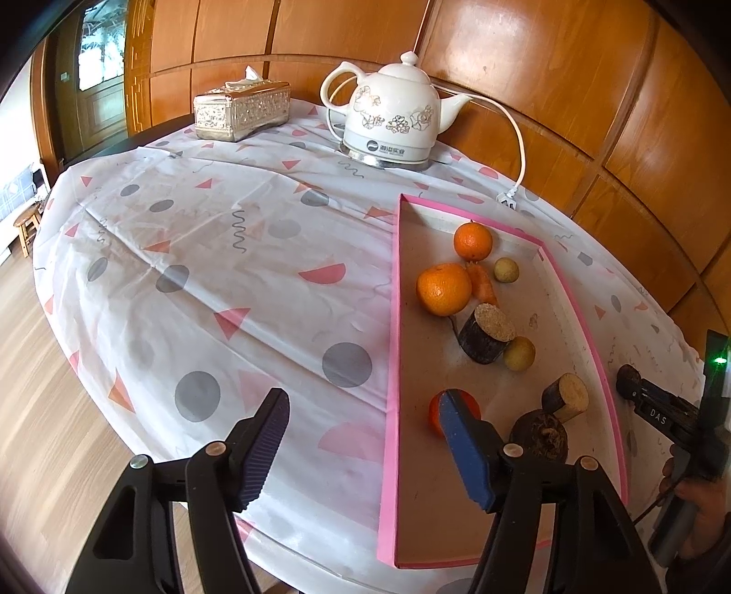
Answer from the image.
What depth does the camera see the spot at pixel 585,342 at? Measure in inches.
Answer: 7.8
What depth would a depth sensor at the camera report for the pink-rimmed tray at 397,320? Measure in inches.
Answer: 6.3
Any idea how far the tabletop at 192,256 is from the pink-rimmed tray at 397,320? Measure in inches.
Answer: 7.0
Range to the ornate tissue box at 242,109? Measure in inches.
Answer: 13.9
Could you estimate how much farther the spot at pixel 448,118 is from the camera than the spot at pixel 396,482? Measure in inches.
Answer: 9.5
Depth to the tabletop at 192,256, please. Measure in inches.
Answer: 7.9
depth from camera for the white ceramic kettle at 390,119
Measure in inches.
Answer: 12.7
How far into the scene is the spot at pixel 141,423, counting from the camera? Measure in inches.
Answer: 5.2
